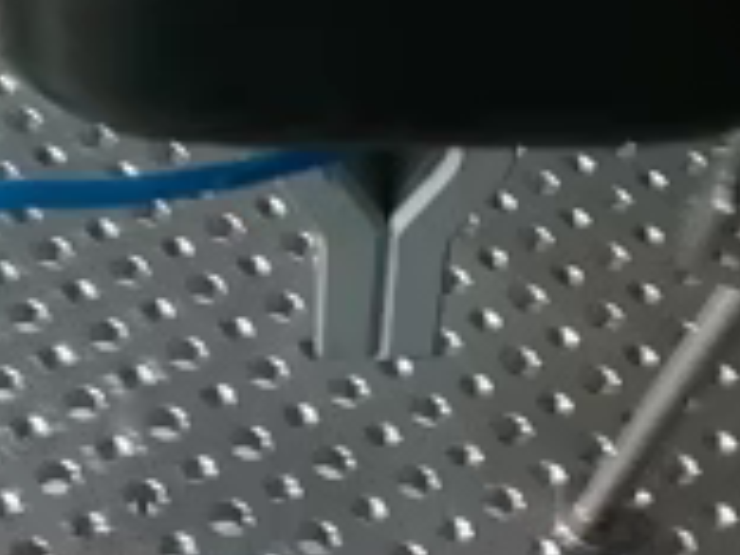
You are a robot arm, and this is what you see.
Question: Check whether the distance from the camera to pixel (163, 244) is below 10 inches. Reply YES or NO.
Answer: NO

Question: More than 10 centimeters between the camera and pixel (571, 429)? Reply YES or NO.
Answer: YES

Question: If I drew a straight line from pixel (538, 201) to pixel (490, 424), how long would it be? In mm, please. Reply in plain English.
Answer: The distance separating pixel (538, 201) and pixel (490, 424) is roughly 72 millimeters.

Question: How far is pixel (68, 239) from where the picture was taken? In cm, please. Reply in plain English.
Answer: Measured from the camera, pixel (68, 239) is 35.8 centimeters away.

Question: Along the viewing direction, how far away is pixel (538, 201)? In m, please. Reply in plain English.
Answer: The depth of pixel (538, 201) is 0.392 meters.

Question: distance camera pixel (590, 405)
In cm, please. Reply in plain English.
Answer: Seen from the camera, pixel (590, 405) lies at a depth of 35.6 centimeters.

